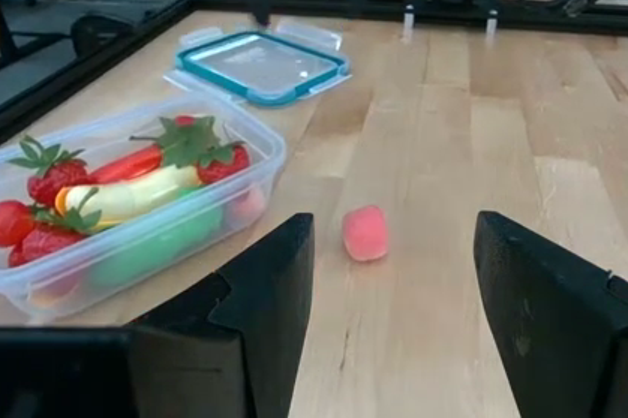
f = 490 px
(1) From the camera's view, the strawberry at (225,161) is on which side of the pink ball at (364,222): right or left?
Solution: left
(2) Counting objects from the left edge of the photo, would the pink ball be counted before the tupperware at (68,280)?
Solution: no
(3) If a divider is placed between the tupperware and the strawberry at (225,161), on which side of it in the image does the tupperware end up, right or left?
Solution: left
